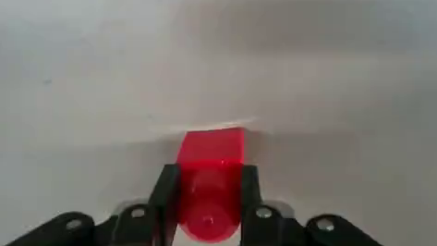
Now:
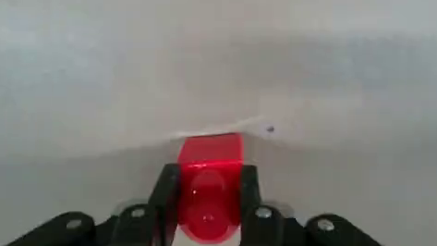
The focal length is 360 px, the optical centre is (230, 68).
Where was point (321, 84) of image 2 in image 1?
out of view
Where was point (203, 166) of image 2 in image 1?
moved
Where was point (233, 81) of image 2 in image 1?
out of view
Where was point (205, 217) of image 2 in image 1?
moved
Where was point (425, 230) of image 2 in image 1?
out of view
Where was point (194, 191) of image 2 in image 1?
moved
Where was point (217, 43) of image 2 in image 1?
out of view
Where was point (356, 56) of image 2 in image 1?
out of view
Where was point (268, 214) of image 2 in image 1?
on the gripper
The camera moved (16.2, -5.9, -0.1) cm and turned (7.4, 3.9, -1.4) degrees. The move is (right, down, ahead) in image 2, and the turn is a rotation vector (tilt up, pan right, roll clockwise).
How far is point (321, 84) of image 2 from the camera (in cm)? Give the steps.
In image 1: out of view, so can't triangulate
Depth ≈ 20.1 cm
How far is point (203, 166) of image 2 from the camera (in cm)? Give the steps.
In image 1: it moved, so can't triangulate
Depth ≈ 15.1 cm
